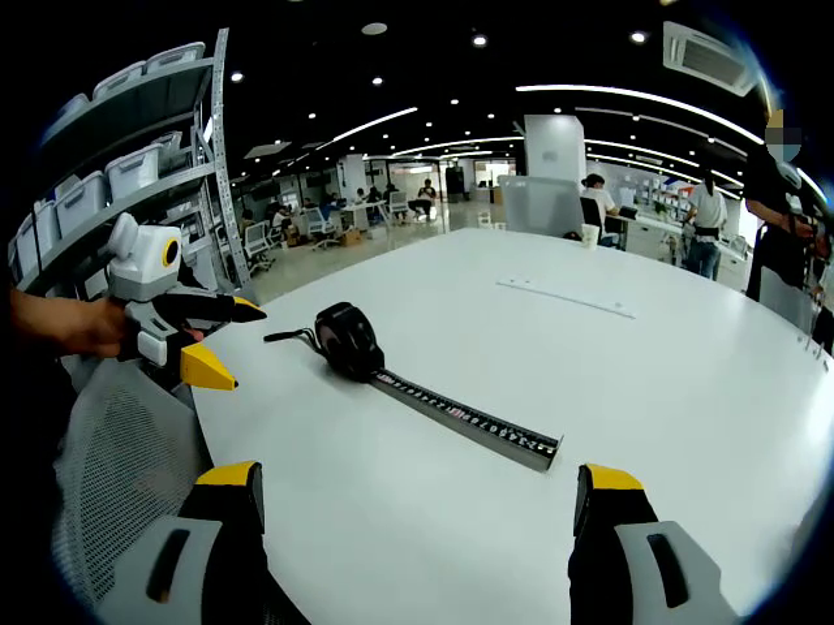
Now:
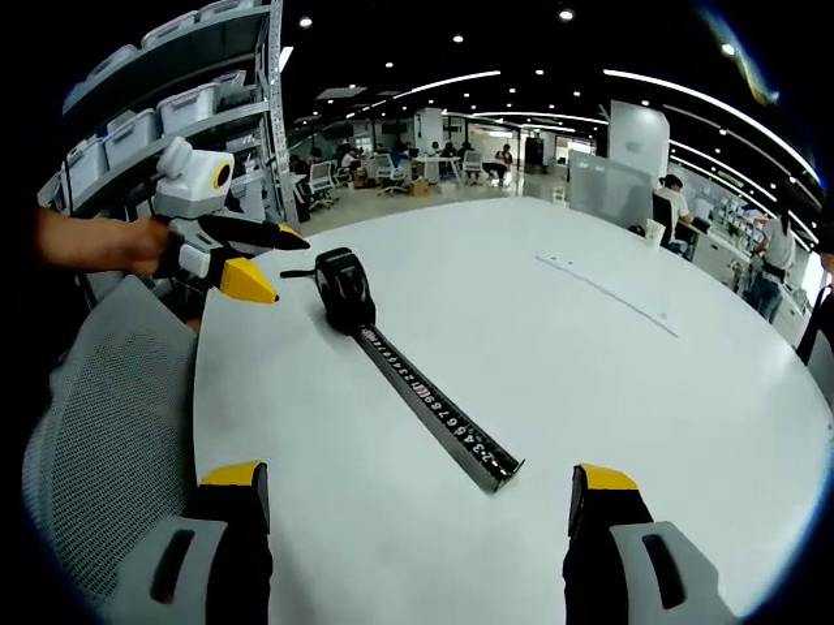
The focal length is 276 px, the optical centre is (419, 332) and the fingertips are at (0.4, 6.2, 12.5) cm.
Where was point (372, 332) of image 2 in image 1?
[387, 376]
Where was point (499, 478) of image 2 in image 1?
[550, 456]
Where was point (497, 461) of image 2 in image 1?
[541, 445]
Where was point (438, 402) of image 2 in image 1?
[475, 418]
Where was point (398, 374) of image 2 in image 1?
[428, 405]
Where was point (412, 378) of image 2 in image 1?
[443, 405]
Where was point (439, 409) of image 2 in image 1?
[478, 422]
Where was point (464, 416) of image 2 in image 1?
[501, 421]
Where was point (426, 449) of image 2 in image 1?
[472, 457]
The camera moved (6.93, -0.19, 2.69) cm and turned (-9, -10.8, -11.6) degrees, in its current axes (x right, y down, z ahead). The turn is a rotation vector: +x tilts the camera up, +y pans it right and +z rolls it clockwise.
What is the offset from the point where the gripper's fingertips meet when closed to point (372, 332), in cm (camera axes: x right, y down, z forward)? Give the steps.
In image 1: (387, 376)
Lens distortion: small
With the camera's turn undone = (387, 376) rotated by (9, 10.8, 11.6) degrees = (435, 330)
Parallax in x = 435 − 372 = 63 px
Pixels from centre = 435 − 419 = 16 px
Depth = (focal length × move right − pixels from centre × move ahead) / parallax = (276 × 6.93 − 16 × 2.69) / 63 = (1912.68 − 43.04) / 63 = 1869.64 / 63 = 29.7 cm
Right of the camera ≈ -5.2 cm
Down from the camera ≈ 0.1 cm
Offset = (right, down, depth) − fingertips = (-5.2, 0.1, 29.7) − (0.4, 6.2, 12.5) = (-5.6, -6.1, 17.2) cm
Between the fingers? no
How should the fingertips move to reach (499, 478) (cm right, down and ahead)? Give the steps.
In image 1: (550, 456)
Lens distortion: too large to triangulate
Depth by eye ≈ 16.0 cm
Right of the camera ≈ 5.3 cm
Down from the camera ≈ 9.7 cm
Offset = (right, down, depth) − fingertips = (5.3, 9.7, 16.0) − (0.4, 6.2, 12.5) = (4.9, 3.5, 3.5) cm
Between the fingers? no
